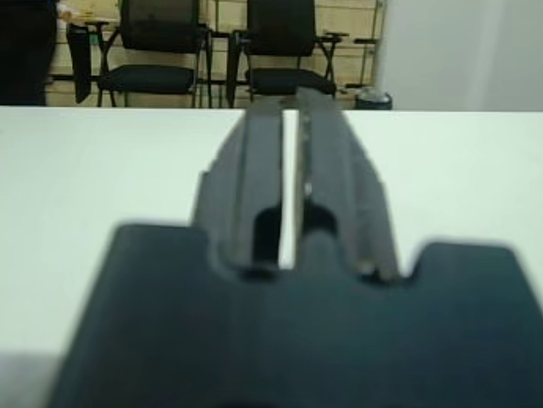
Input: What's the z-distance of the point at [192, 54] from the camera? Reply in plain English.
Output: The point at [192, 54] sits 242.1 cm from the camera.
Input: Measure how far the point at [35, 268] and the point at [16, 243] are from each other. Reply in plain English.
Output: The vector from the point at [35, 268] to the point at [16, 243] has a length of 3.7 cm.
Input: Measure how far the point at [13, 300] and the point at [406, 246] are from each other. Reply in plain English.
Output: The Euclidean distance from the point at [13, 300] to the point at [406, 246] measures 24.4 cm.
